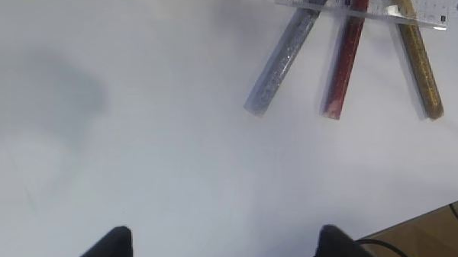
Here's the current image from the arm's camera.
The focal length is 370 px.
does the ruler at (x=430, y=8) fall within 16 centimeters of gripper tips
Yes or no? no
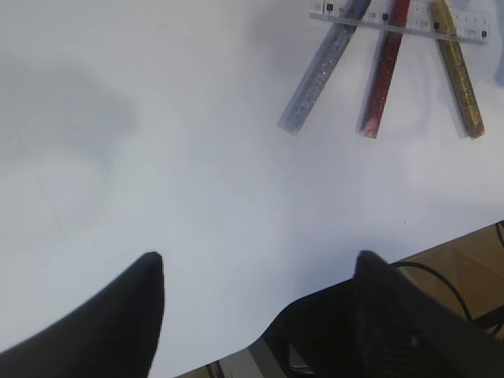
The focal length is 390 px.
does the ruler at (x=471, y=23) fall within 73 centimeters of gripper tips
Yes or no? yes
